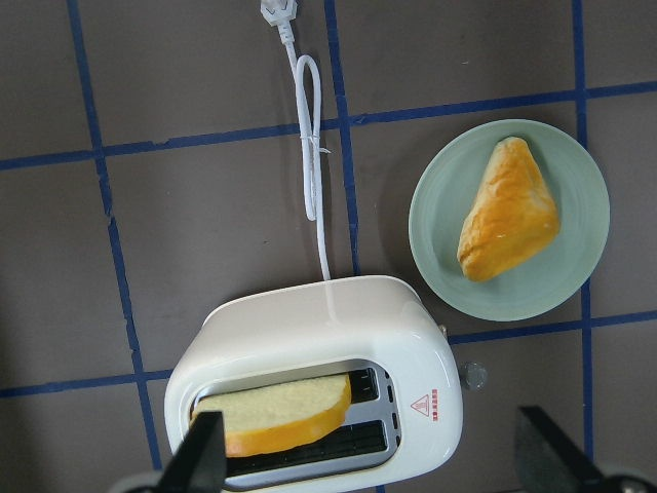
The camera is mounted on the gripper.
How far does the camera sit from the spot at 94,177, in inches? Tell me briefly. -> Depth: 18.7 inches.
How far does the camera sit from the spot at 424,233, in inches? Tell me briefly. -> Depth: 18.9 inches.
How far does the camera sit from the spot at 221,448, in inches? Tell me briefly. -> Depth: 5.5 inches.
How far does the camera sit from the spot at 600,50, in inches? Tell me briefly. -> Depth: 18.3 inches.
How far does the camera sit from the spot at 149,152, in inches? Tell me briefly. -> Depth: 18.6 inches.
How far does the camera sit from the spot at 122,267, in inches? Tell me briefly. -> Depth: 19.3 inches.
